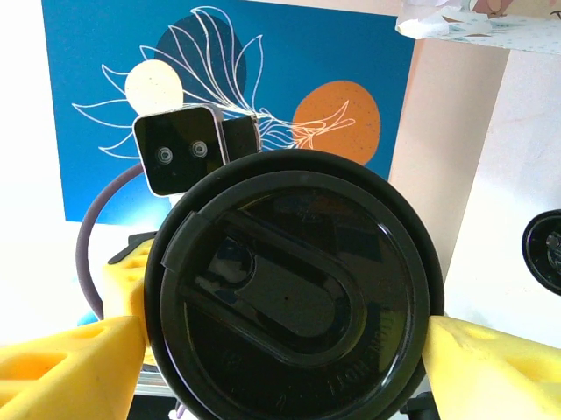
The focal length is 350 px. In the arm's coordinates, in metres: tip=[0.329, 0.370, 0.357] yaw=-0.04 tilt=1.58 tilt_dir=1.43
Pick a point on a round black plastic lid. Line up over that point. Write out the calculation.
Round black plastic lid: pixel (294, 306)
Where the gripper would land: (283, 332)
Error right in the image ≈ 0.010 m
Error up in the image ≈ -0.002 m
Image right, in the arm's axes = (cos(yaw), sin(yaw)) = (cos(-0.04), sin(-0.04)) = (0.999, -0.040)
Image up, in the arm's axes = (-sin(yaw), cos(yaw)) = (0.040, 0.999)
Move = error right × image right + error up × image up = 0.010 × (0.999, -0.040) + (-0.002) × (0.040, 0.999) = (0.010, -0.002) m
Goal = tip + move = (0.329, 0.370) + (0.010, -0.002) = (0.339, 0.368) m
Length of the move = √(0.010² + (-0.002)²) = 0.010 m
Lined up before moving (within 0.02 m)? 0.010 < 0.02, so yes
